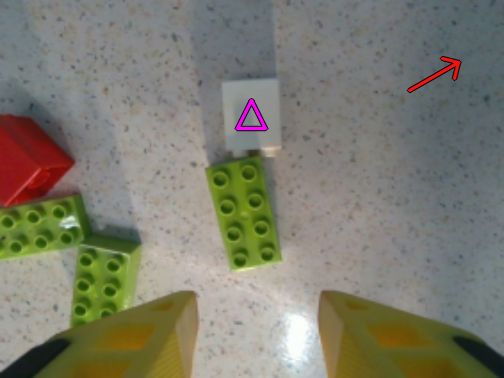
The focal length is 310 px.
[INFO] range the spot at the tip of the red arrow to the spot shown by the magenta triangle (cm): 12.7
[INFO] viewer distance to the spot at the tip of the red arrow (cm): 18.0
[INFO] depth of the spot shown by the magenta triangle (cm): 17.1
